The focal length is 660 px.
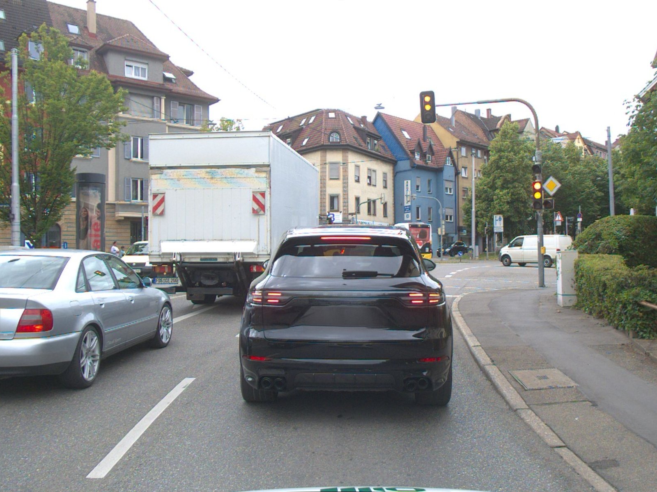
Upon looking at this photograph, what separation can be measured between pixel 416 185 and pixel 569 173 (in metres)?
17.8

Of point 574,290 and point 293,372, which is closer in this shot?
point 293,372

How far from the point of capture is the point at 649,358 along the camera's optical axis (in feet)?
24.8

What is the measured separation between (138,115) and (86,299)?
50139 mm

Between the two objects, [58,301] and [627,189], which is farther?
[627,189]

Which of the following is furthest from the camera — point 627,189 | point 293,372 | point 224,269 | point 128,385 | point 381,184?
point 381,184

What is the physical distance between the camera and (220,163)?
13.3m

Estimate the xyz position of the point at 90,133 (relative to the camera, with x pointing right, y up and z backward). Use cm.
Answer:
(-999, 451, -2803)

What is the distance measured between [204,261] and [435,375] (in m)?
8.54

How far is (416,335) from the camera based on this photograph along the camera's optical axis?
5.50 m

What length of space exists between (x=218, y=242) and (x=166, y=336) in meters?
4.00

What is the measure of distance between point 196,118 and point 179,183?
46.1 metres

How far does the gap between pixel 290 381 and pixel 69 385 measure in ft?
8.42

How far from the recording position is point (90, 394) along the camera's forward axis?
6733 millimetres

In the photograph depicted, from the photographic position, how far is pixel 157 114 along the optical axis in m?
54.9

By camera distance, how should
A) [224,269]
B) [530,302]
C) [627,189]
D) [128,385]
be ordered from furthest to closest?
[627,189], [224,269], [530,302], [128,385]

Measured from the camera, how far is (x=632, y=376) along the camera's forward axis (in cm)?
684

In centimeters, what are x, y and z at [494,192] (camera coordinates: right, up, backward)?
(1618, 497, -6447)

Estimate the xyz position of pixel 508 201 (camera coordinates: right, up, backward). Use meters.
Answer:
(17.57, 4.11, -64.31)

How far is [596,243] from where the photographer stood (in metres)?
15.6

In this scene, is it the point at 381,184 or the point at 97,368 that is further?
the point at 381,184

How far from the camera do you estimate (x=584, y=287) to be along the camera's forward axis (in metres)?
12.0

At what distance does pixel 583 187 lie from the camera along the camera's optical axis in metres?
68.4
